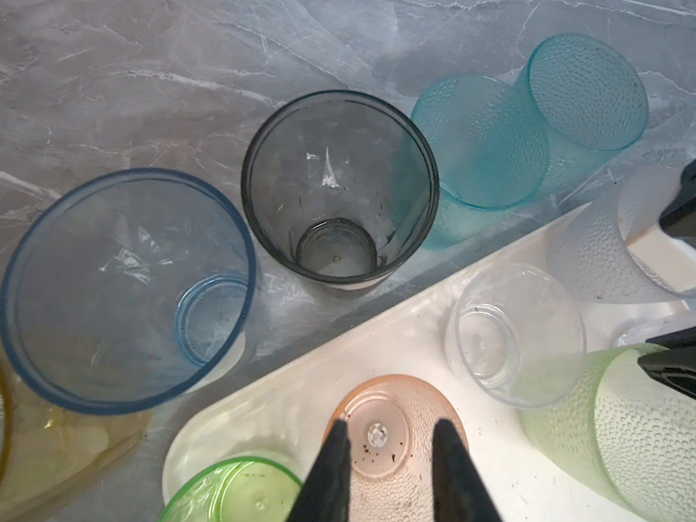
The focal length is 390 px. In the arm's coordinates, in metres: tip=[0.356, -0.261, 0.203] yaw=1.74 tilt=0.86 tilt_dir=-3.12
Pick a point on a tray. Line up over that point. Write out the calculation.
Tray: at (532, 513)
Spot straight below the gripper: (345, 407)
Error right in the picture ≈ 0.126 m
Error up in the picture ≈ -0.062 m
Picture right, in the arm's axes = (cos(yaw), sin(yaw)) = (cos(1.74), sin(1.74)) = (-0.168, 0.986)
Picture up, in the arm's axes = (-sin(yaw), cos(yaw)) = (-0.986, -0.168)
Move = error right * picture right + error up * picture up = 0.126 * (-0.168, 0.986) + (-0.062) * (-0.986, -0.168) = (0.040, 0.135) m
New position = tip + move = (0.356, -0.261) + (0.040, 0.135) = (0.396, -0.126) m
Length of the move = sqrt(0.040^2 + 0.135^2) = 0.141 m
Lined up before the move (within 0.02 m)? 0.141 >= 0.02, so no
